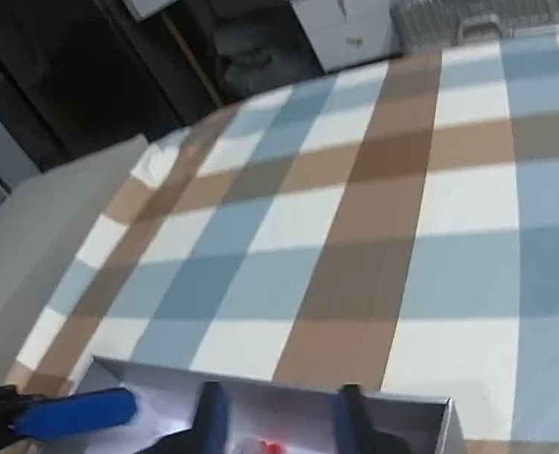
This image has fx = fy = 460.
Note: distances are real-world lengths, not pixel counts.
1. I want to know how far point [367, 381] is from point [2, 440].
17.3 cm.
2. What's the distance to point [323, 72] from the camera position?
164.1 cm.
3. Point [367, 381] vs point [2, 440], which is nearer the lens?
Point [2, 440].
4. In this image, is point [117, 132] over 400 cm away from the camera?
No.
